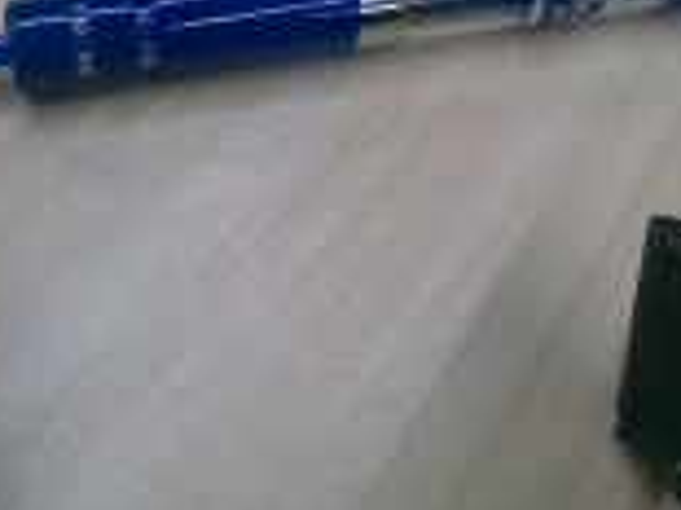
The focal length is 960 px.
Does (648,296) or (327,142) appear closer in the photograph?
(648,296)

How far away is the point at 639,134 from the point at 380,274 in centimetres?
4.0

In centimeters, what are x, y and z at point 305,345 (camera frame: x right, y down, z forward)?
(-0.4, 1.0, 10.8)

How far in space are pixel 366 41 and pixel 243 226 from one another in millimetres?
29

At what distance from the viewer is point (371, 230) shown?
11.6 cm

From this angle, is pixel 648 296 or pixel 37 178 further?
pixel 37 178

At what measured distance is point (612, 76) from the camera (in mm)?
132

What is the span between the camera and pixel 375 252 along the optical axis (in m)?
0.12

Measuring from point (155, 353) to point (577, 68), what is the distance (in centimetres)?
6.8

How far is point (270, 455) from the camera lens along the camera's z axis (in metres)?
0.10

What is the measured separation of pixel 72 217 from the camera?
11.0cm

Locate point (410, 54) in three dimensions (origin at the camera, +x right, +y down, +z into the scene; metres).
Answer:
(0.009, -0.027, 0.129)

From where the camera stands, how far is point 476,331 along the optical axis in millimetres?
113

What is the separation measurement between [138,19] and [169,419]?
1.87 inches

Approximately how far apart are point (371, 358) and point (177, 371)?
0.85 inches

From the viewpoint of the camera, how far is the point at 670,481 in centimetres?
10.1

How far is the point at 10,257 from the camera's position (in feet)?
0.35

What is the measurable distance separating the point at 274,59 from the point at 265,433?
47mm

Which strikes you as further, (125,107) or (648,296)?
(125,107)

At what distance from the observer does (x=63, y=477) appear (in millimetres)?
97

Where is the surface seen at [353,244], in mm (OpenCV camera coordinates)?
(1, -1, 115)
